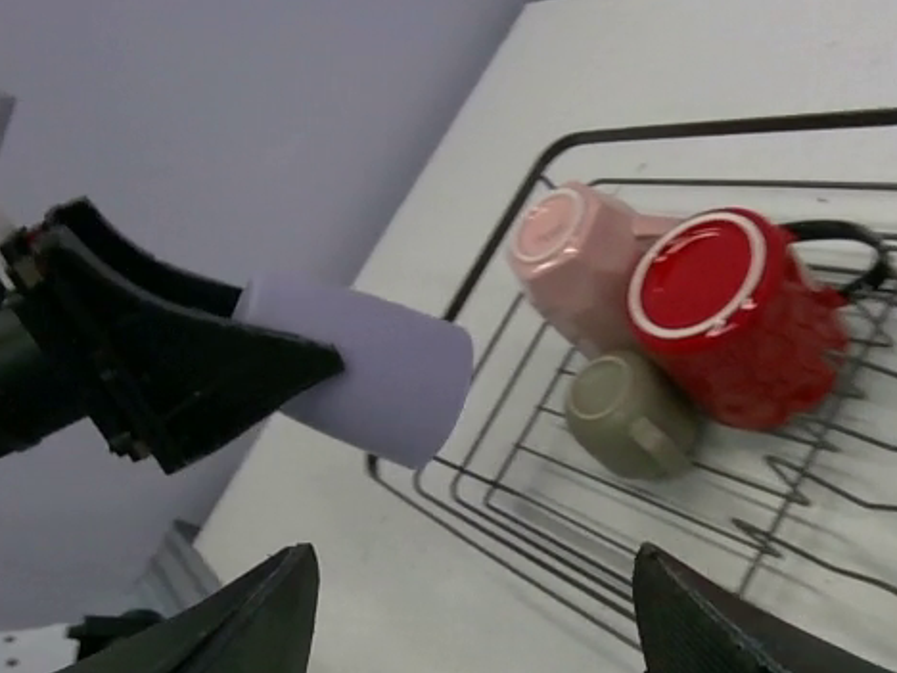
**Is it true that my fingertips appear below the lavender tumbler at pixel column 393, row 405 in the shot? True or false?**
true

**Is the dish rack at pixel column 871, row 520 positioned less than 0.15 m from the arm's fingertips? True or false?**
false

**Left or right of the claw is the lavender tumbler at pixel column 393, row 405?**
left

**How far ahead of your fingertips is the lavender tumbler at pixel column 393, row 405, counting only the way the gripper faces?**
approx. 14.7 cm

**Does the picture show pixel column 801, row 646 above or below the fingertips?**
below

